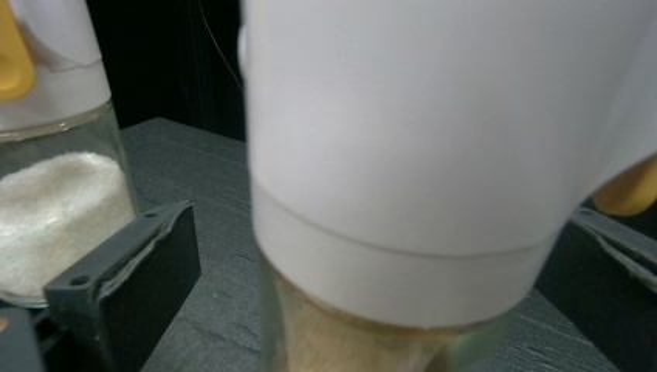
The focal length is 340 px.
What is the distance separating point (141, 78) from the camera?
106.6 centimetres

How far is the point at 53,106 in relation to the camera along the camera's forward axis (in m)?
0.102

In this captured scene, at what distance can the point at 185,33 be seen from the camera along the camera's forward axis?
107.9 centimetres

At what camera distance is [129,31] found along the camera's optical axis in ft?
3.253

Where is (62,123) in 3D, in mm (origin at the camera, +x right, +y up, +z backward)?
(-84, 20, -106)

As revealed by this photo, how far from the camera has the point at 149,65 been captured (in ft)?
3.482

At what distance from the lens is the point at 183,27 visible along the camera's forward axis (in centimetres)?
106.6

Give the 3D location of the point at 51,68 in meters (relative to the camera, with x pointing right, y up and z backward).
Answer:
(-0.081, 0.034, -0.098)

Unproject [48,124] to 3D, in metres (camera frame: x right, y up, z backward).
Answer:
(-0.086, 0.019, -0.103)

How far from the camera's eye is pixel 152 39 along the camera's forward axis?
1.035 meters

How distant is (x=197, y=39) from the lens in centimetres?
110.0

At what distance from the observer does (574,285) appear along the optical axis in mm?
76
